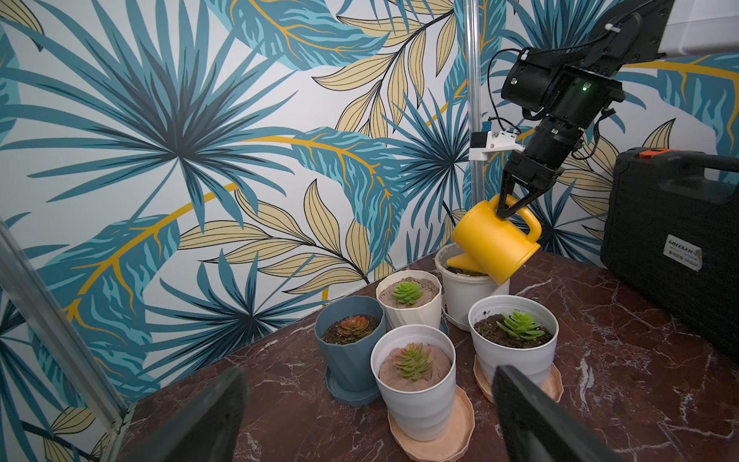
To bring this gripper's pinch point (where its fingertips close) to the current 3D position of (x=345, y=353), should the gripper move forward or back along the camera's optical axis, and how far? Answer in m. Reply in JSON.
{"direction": "forward", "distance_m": 0.342}

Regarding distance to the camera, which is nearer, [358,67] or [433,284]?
[433,284]

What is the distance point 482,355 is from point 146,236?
27.42 inches

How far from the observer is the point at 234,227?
2.092 ft

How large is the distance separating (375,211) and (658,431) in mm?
686

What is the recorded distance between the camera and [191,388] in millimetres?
580

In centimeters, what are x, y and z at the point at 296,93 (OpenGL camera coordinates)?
(-18.4, 32.0, -65.1)

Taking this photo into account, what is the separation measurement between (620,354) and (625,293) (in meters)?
0.20

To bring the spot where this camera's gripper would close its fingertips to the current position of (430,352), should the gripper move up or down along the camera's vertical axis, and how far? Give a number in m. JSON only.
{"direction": "down", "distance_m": 0.138}

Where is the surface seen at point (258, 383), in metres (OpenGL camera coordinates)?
(-0.239, -0.309, -0.557)

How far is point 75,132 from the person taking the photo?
475 millimetres

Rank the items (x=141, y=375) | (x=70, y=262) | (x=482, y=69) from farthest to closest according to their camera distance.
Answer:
(x=482, y=69)
(x=141, y=375)
(x=70, y=262)

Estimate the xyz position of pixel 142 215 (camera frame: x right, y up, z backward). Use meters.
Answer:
(-0.477, 0.029, -0.545)

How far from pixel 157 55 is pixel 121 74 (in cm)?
7.3

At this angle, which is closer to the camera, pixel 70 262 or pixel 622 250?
pixel 70 262

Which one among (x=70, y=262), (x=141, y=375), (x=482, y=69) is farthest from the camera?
(x=482, y=69)

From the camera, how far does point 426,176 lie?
0.91 m

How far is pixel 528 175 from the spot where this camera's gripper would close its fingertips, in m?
0.40

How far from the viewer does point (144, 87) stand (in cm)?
51.2

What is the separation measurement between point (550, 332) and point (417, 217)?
557mm

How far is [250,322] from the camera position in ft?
2.29

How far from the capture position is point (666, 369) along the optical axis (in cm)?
43.1

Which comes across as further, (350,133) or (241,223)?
(350,133)

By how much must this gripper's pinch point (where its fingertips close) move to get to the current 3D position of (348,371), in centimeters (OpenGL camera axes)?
(-3.6, -18.3, -35.9)

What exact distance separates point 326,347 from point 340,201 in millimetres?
417

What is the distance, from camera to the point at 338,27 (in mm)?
672

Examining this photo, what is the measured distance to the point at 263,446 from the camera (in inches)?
17.27
